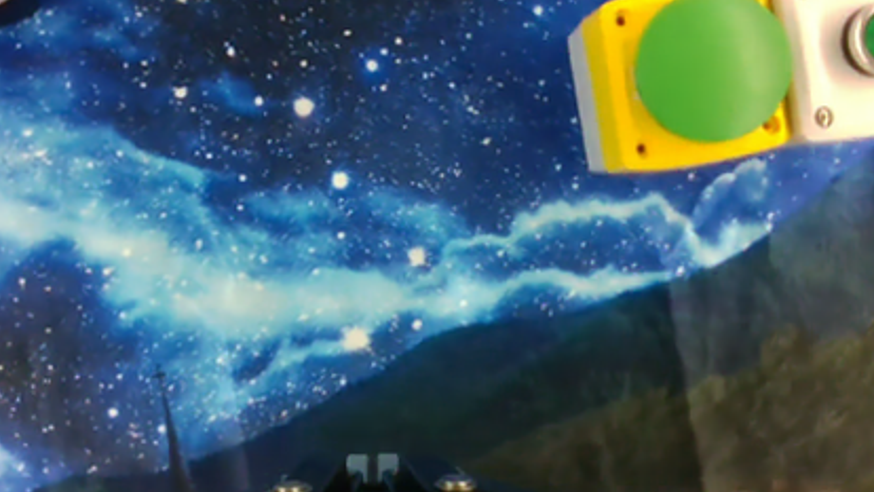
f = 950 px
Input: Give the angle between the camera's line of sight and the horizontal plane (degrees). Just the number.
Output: 82
